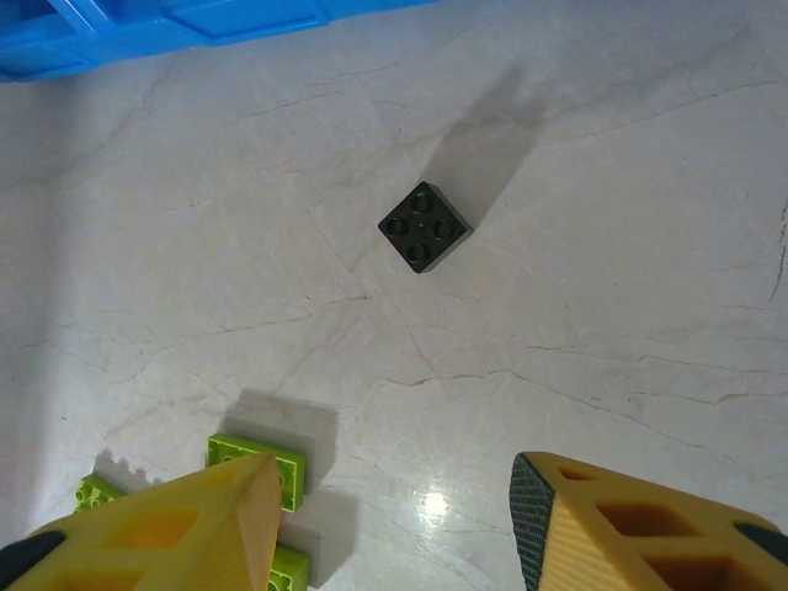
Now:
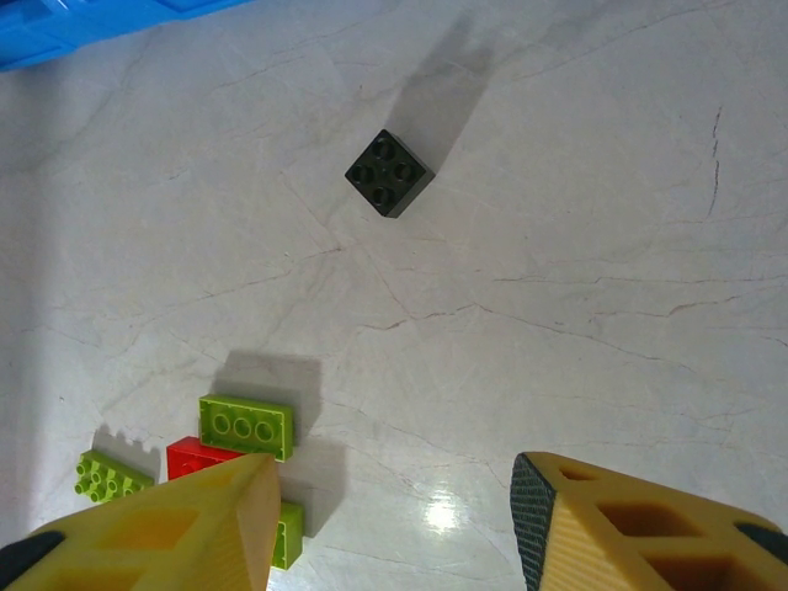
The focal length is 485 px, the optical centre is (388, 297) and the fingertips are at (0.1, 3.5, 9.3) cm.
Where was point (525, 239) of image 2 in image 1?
[565, 307]
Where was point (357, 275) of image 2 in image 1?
[383, 326]
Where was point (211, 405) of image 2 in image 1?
[219, 446]
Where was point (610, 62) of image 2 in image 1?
[673, 129]
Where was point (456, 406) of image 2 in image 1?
[478, 473]
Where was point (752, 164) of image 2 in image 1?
out of view
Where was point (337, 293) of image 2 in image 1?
[360, 343]
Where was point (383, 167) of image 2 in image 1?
[420, 222]
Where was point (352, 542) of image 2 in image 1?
out of view
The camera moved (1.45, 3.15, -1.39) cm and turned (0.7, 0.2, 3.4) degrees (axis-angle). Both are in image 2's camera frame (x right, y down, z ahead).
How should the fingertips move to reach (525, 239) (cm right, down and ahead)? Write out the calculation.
Match in image 1: (565, 307)
Lens distortion: small
With the camera's turn undone = (565, 307) rotated by (-0.7, -0.2, -3.4) degrees = (564, 302)
Shift in y = 302 - 239 = 63 px
Pixels from centre = 302 - 297 = 5 px
Depth = (focal length × move down - pixels from centre × move ahead) / shift = (485 × 3.15 - 5 × (-1.39)) / 63 = (1527.75 - (-6.95)) / 63 = 1534.7 / 63 = 24.4 cm
Right of the camera = (x - centre x) × depth / focal length = (525 - 388) × 24.4 / 485 = 6.9 cm
Down from the camera = (y - centre y) × depth / focal length = (239 - 297) × 24.4 / 485 = -2.9 cm
From the fingertips = (right, down, depth) - fingertips = (6.9, -2.9, 24.4) - (0.1, 3.5, 9.3) = (6.8, -6.4, 15.1) cm
Is that point where the fingertips would close? no
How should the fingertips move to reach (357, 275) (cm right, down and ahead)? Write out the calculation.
Match in image 1: (383, 326)
Lens distortion: small
With the camera's turn undone = (383, 326) rotated by (-0.7, -0.2, -3.4) degrees = (383, 332)
Shift in y = 332 - 275 = 57 px
Pixels from centre = 332 - 297 = 35 px
Depth = (focal length × move down - pixels from centre × move ahead) / shift = (485 × 3.15 - 35 × (-1.39)) / 57 = (1527.75 - (-48.65)) / 57 = 1576.4 / 57 = 27.7 cm
Right of the camera = (x - centre x) × depth / focal length = (357 - 388) × 27.7 / 485 = -1.8 cm
Down from the camera = (y - centre y) × depth / focal length = (275 - 297) × 27.7 / 485 = -1.3 cm
From the fingertips = (right, down, depth) - fingertips = (-1.8, -1.3, 27.7) - (0.1, 3.5, 9.3) = (-1.9, -4.8, 18.4) cm
Is that point where the fingertips would close? no
